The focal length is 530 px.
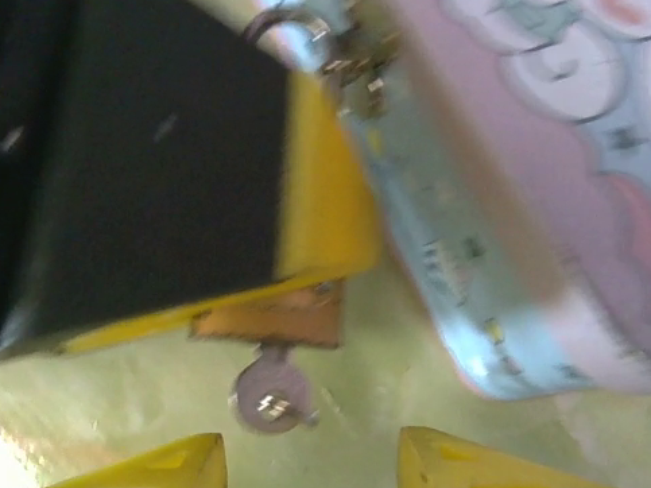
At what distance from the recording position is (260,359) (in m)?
0.102

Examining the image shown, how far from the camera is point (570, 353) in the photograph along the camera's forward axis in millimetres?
90

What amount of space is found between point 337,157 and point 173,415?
89 millimetres

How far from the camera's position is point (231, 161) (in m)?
0.075

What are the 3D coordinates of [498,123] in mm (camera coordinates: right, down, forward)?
(29, -20, 89)

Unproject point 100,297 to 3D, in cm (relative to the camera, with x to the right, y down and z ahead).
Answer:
(-2.8, 0.7, 6.3)

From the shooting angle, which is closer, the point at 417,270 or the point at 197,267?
the point at 197,267

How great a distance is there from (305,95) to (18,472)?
0.399 feet

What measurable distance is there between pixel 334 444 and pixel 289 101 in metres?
0.095

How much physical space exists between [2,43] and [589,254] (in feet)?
0.298

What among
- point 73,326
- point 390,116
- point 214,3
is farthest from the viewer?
point 214,3

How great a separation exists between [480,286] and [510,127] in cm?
3.7

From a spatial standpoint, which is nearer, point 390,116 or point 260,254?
point 260,254

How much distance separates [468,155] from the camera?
96mm

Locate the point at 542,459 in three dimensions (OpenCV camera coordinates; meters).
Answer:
(0.058, 0.058, 0.142)

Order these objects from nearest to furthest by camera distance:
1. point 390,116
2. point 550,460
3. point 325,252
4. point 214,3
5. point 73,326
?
point 73,326 < point 325,252 < point 390,116 < point 550,460 < point 214,3

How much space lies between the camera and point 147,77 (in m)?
0.072

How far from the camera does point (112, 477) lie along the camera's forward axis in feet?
0.237

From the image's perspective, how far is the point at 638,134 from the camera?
0.090m

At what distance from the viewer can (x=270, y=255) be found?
7.4 centimetres

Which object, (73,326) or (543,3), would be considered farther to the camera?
(543,3)

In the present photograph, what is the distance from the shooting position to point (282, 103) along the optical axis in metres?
0.081

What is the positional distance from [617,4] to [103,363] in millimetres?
145
